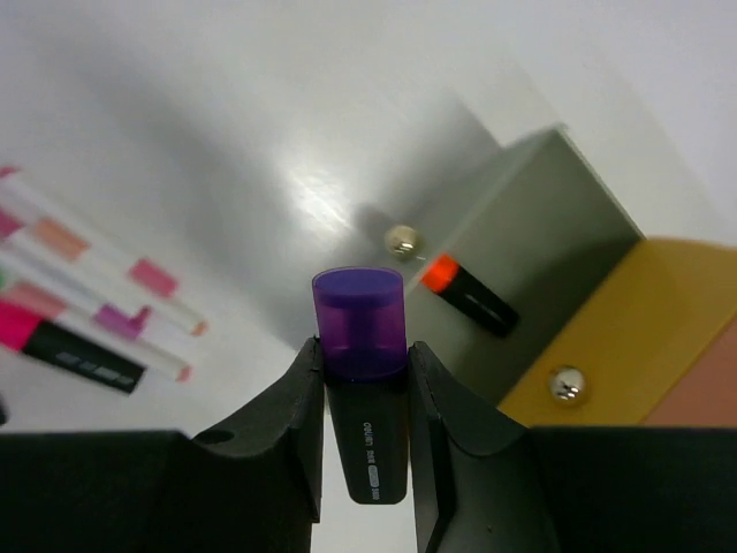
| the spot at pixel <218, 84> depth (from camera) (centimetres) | 29 |
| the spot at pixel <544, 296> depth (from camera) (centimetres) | 36 |
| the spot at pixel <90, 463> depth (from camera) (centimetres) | 3 |
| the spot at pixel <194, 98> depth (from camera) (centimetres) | 29 |
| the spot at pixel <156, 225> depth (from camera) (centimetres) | 30 |
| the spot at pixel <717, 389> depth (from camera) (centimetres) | 20 |
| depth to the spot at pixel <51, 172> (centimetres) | 28 |
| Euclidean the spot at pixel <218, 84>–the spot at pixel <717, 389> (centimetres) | 32 |
